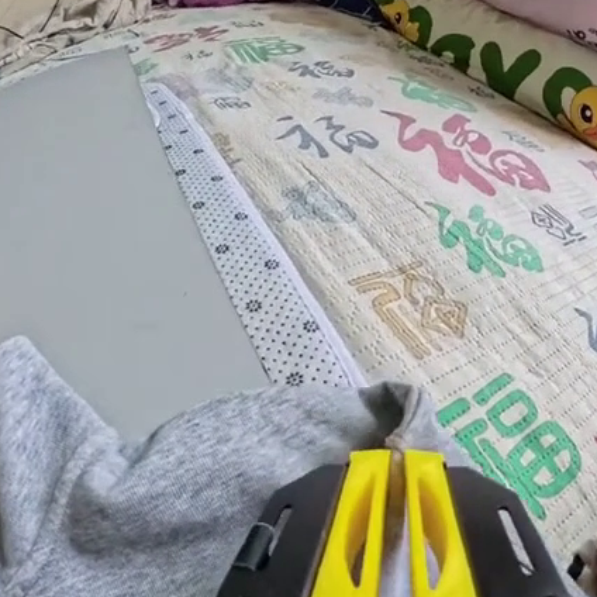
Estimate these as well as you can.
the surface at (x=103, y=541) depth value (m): 0.164
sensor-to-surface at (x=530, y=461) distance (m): 0.232
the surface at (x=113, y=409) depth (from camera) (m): 0.238
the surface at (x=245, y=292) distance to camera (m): 0.316
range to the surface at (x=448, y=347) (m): 0.298
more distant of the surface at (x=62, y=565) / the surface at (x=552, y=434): surface at (x=552, y=434)
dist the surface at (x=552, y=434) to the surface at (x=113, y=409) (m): 0.317
